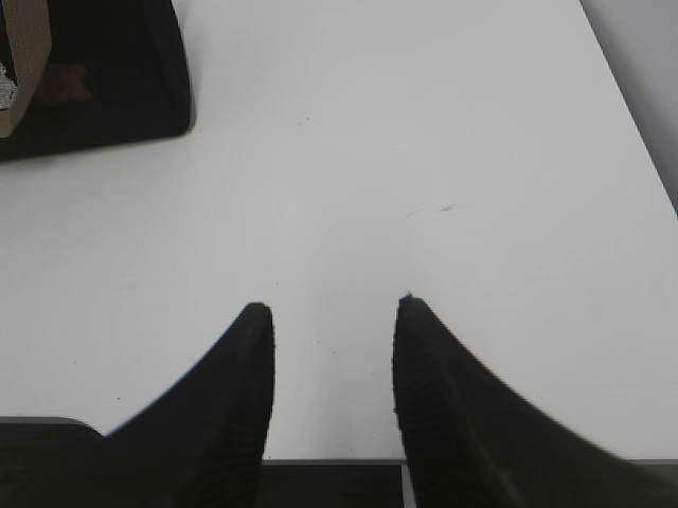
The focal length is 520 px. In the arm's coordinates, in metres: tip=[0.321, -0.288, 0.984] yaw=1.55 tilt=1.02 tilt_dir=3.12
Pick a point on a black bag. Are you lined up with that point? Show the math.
Black bag: pixel (101, 74)
Spot straight below the gripper: (330, 487)
Gap right in the picture ≈ -0.143 m
Gap up in the picture ≈ 0.224 m
Picture right, in the arm's axes = (cos(yaw), sin(yaw)) = (cos(1.55), sin(1.55)) = (0.021, 1.000)
Picture up, in the arm's axes = (-sin(yaw), cos(yaw)) = (-1.000, 0.021)
Move = gap right × picture right + gap up × picture up = -0.143 × (0.021, 1.000) + 0.224 × (-1.000, 0.021) = (-0.227, -0.138) m
Target = tip + move = (0.321, -0.288) + (-0.227, -0.138) = (0.094, -0.426) m
Distance to move = √((-0.227)² + (-0.138)²) = 0.266 m
Lined up (within 0.02 m)? 0.266 ≥ 0.02, so no
